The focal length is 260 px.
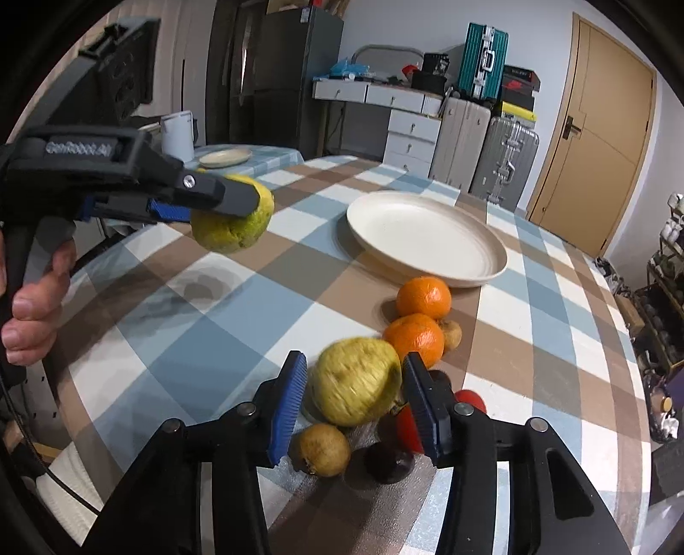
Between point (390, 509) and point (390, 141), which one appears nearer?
point (390, 509)

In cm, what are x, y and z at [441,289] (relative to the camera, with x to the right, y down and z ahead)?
(6.4, -0.5, 18.7)

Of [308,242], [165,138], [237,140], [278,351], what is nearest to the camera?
[278,351]

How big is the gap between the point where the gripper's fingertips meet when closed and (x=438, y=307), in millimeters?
83

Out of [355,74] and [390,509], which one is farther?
[355,74]

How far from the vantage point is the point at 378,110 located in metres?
1.842

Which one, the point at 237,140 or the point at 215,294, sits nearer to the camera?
the point at 215,294

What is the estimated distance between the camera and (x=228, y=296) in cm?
20.3

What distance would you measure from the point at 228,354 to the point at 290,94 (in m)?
2.188

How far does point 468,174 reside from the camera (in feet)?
4.971

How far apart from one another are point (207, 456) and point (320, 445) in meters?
0.059

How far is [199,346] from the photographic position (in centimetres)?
16.3

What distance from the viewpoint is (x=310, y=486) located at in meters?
0.111

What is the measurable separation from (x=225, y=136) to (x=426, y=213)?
275.4 centimetres

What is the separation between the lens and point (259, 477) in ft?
0.358

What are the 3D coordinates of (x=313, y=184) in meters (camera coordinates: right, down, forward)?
(-0.069, -0.188, 0.413)

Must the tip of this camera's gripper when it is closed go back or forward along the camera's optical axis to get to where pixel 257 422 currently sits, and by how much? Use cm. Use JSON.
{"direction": "back", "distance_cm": 5.6}

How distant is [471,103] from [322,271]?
172.7 cm

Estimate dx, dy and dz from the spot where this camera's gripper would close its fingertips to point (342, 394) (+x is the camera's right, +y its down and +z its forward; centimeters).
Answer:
(-0.7, 0.8, -1.7)

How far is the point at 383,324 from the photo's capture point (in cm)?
20.4

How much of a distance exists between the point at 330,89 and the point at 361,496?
210.9cm

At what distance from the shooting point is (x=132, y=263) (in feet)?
0.704

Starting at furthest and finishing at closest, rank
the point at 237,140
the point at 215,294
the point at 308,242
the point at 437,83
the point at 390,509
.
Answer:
the point at 237,140
the point at 437,83
the point at 308,242
the point at 215,294
the point at 390,509

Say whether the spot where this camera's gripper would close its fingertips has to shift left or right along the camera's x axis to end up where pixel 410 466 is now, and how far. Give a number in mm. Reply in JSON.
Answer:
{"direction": "right", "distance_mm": 27}

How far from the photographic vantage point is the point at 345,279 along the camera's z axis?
0.239 meters

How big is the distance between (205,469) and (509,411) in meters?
0.204

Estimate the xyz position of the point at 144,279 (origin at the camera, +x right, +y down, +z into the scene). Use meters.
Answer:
(-0.211, -0.016, 0.200)
